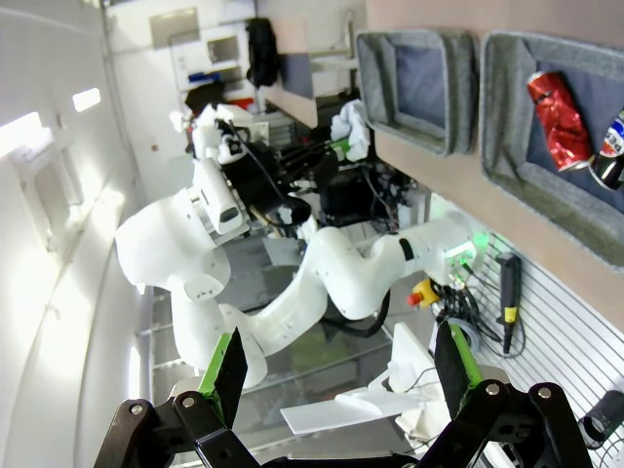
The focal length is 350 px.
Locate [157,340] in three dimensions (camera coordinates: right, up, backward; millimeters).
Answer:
(-1689, -1077, -3618)

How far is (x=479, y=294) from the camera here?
861mm

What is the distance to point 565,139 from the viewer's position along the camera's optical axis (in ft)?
1.13

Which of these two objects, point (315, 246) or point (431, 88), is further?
point (315, 246)

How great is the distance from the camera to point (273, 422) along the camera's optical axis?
10.735 ft

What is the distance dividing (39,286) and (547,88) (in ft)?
8.40

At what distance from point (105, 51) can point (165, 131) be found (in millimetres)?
1773

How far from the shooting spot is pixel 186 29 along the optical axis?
15.890 feet

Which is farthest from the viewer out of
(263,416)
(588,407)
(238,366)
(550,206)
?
(263,416)

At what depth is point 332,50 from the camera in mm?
1583

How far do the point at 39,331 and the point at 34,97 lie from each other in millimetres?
1931

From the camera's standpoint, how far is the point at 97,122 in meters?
3.78

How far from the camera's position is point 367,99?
758 mm

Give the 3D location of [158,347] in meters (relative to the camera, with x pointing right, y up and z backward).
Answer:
(-1.636, -1.124, -3.516)

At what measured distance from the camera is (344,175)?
2.88 m

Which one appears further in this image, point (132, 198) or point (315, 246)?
point (132, 198)

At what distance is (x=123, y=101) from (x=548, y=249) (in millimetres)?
6093

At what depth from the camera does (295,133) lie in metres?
2.01

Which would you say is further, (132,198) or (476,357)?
(132,198)

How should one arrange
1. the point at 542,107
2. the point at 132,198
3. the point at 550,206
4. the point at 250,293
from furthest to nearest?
the point at 132,198 → the point at 250,293 → the point at 550,206 → the point at 542,107

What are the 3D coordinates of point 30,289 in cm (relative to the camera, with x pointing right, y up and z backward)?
(-172.0, -28.2, -170.9)

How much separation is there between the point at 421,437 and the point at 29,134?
120.74 inches

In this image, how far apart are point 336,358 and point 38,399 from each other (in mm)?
3208
